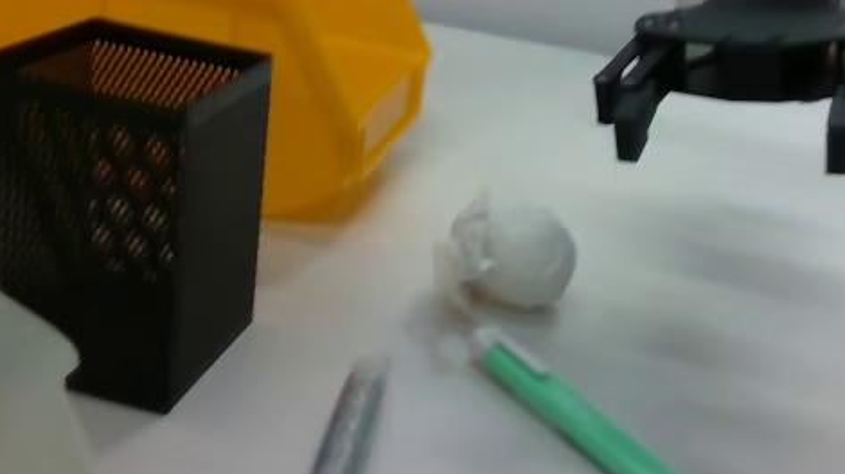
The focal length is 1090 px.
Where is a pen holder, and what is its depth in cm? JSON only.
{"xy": [117, 135], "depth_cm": 33.2}
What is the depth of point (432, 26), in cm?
91.5
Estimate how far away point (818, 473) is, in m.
0.381
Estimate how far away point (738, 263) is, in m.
0.538
